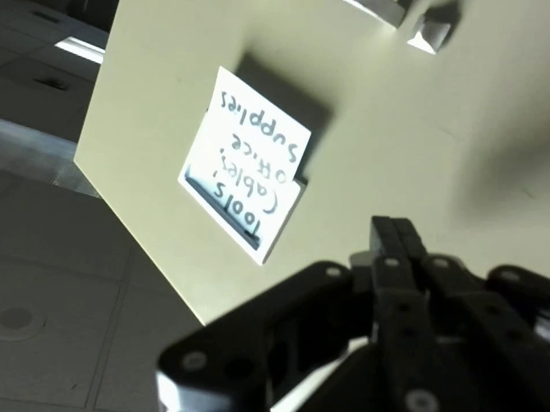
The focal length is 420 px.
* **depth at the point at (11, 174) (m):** 1.80
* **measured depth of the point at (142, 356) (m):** 1.41
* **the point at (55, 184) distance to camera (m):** 1.85
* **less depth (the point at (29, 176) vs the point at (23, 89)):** point at (29, 176)
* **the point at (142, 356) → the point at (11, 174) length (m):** 0.97
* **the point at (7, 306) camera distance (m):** 1.36
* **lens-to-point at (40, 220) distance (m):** 1.67
